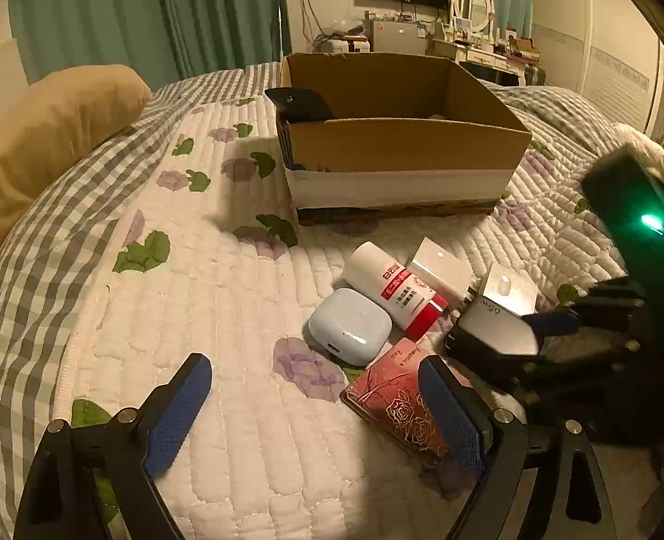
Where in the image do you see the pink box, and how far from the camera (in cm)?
(398, 407), 13.1 cm

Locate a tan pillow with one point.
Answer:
(34,148)

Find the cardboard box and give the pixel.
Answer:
(398, 144)

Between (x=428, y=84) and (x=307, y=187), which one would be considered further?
(x=428, y=84)

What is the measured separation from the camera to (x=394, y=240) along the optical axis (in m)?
0.25

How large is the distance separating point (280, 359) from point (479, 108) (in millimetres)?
323

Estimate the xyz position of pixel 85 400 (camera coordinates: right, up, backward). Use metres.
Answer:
(-0.096, -0.050, -0.070)

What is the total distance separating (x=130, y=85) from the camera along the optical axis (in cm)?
19.0

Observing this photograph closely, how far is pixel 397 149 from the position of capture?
0.19 meters

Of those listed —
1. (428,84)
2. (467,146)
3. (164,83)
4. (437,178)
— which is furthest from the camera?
(164,83)

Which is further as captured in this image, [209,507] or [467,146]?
[467,146]

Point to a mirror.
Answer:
(472, 1)

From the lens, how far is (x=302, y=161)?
0.636 feet

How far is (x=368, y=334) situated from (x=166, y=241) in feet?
0.46

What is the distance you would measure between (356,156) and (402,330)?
0.13m

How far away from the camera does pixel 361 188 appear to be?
8.70 inches

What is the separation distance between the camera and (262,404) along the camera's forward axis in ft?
0.38

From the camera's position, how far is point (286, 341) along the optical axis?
16.1 cm

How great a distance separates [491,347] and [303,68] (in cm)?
33.9

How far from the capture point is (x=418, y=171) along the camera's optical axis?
0.21 meters

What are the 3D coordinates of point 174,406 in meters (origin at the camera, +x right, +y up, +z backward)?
(-0.050, -0.043, -0.073)
